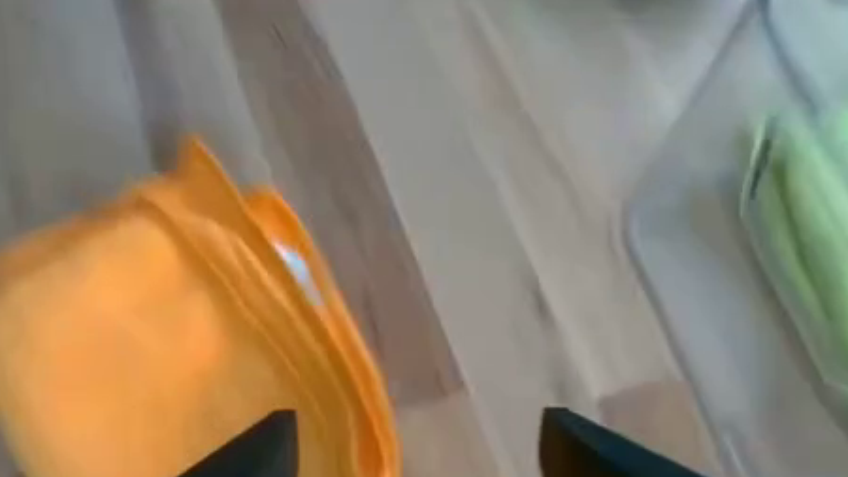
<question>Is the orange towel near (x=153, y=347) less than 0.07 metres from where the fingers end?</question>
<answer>nope</answer>
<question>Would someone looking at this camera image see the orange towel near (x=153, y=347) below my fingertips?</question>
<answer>nope</answer>
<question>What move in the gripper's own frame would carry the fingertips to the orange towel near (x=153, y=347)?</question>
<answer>0.082 metres left, 0.021 metres down, 0.093 metres forward</answer>
